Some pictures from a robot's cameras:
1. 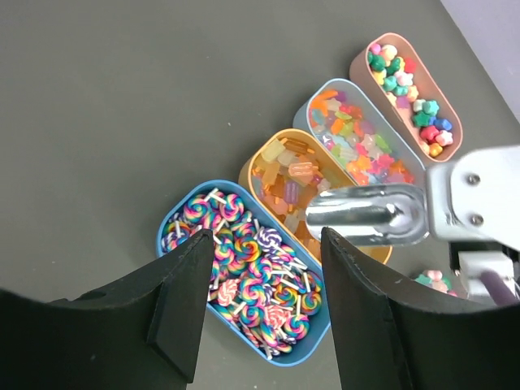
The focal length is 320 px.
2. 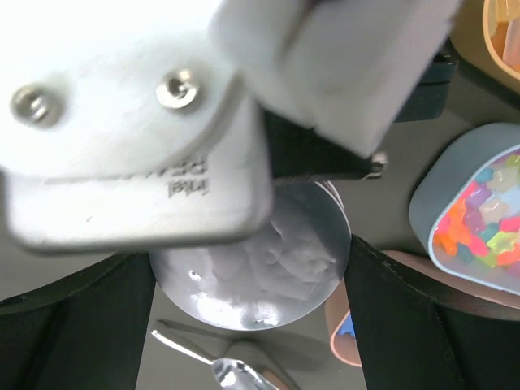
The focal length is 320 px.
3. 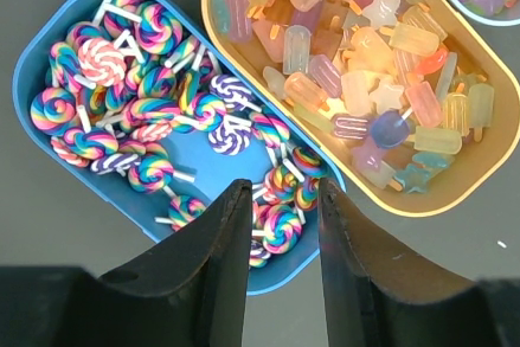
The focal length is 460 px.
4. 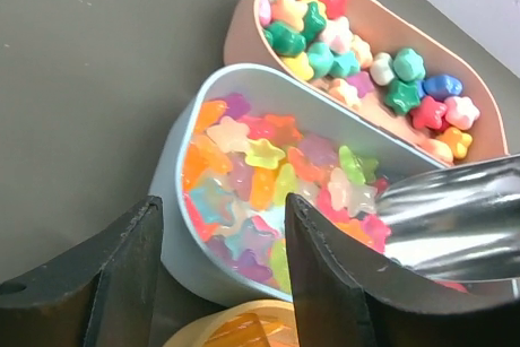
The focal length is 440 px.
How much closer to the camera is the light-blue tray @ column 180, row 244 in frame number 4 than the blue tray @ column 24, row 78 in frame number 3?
7.8 cm

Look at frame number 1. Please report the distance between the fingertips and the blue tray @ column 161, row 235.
15.5 cm

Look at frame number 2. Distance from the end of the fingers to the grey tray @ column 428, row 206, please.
12.9 cm

